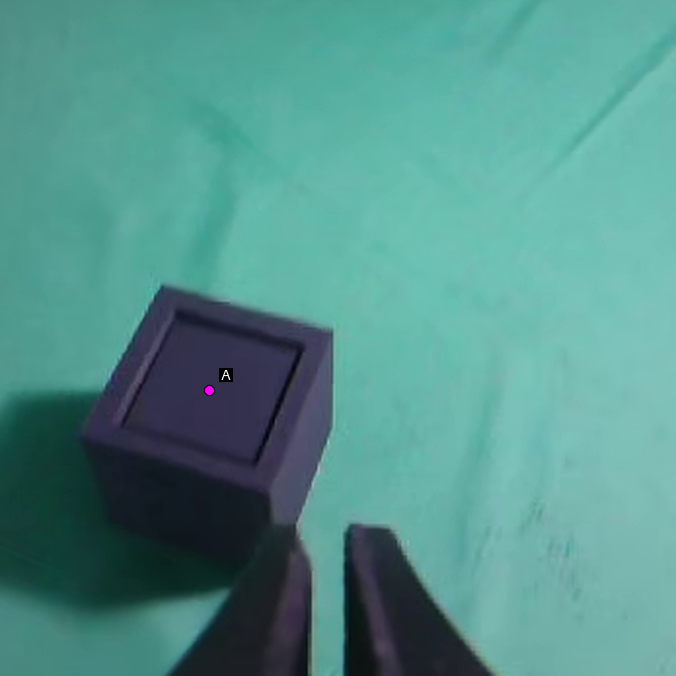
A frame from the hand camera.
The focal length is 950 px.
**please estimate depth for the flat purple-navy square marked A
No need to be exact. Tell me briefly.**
384 millimetres, roughly.

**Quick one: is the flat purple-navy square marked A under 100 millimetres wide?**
yep

